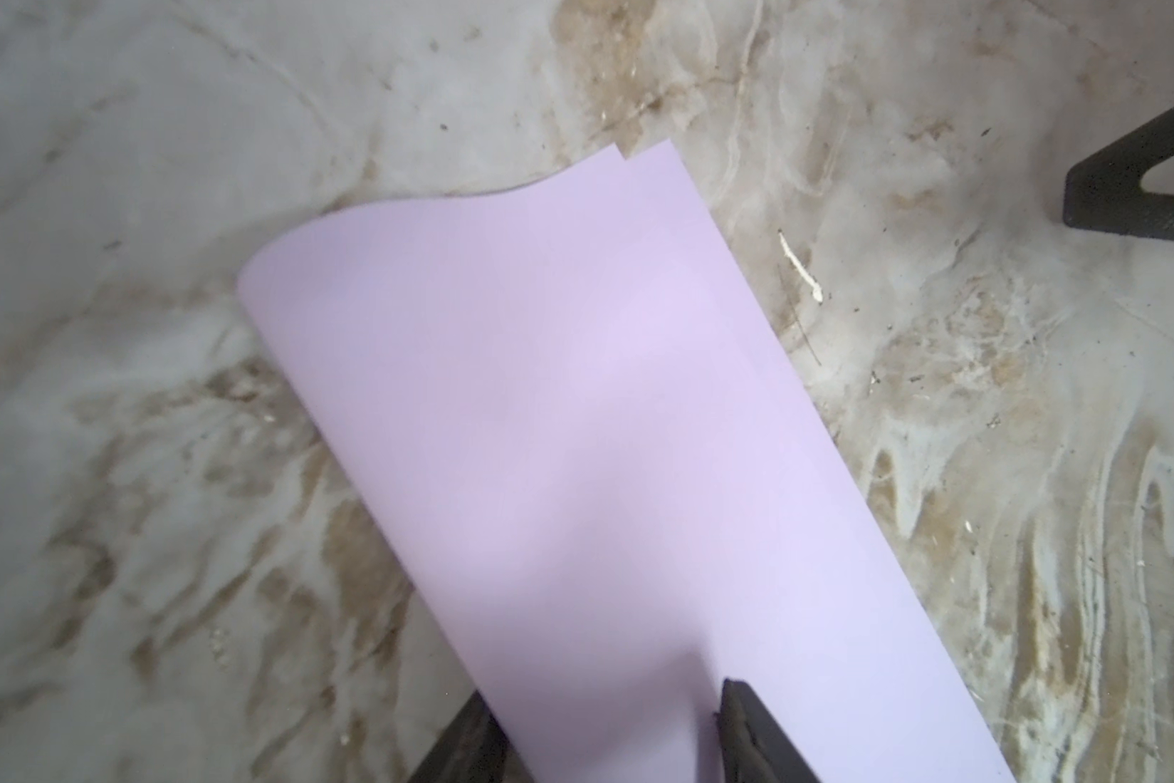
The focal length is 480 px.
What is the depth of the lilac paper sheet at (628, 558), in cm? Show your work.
True size ≈ 9.6 cm
Opposite edges: (457, 652), (833, 447)
Size in the image = √((833 - 457)² + (652 - 447)²) = 428 px
Depth = focal length × true size / size in the image = 480 × 9.6 / 428 = 10.8 cm
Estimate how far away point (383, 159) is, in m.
0.100
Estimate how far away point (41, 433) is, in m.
0.084
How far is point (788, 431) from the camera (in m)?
0.116
